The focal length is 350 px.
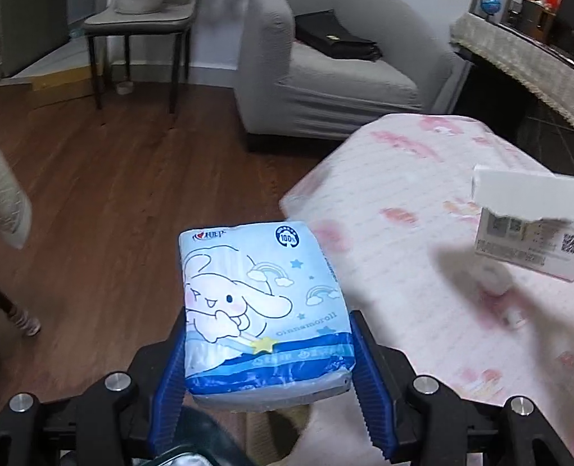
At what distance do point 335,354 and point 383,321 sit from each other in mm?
97

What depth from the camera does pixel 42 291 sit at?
2.186ft

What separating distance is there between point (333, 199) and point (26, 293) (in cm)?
78.6

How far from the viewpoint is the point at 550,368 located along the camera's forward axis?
17.8cm

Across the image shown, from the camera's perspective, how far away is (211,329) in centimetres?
10.2

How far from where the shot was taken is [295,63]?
0.962m

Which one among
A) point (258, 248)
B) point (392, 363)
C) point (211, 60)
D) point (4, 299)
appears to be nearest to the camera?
point (392, 363)

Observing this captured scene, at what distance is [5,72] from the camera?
1431 millimetres

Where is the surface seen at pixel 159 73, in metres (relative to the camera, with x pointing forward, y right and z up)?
(1.502, -0.627, 0.794)

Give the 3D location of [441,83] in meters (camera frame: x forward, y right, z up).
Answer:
(1.043, 0.547, 0.519)

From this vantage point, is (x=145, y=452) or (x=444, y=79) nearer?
(x=145, y=452)

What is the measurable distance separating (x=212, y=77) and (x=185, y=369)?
169.4 centimetres

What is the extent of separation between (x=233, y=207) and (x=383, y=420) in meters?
0.942

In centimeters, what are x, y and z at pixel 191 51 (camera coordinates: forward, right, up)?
(145.4, -44.9, 87.2)

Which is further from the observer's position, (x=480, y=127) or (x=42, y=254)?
(x=42, y=254)

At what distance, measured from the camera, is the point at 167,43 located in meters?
1.411

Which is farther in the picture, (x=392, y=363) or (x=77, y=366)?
(x=77, y=366)

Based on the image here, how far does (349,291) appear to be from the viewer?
207 millimetres

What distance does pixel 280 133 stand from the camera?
113.1 cm

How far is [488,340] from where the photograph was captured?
18.8 cm

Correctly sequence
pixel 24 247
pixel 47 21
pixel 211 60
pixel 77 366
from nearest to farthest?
1. pixel 77 366
2. pixel 24 247
3. pixel 211 60
4. pixel 47 21

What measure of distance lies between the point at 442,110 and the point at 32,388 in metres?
1.869

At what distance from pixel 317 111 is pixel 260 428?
0.912m
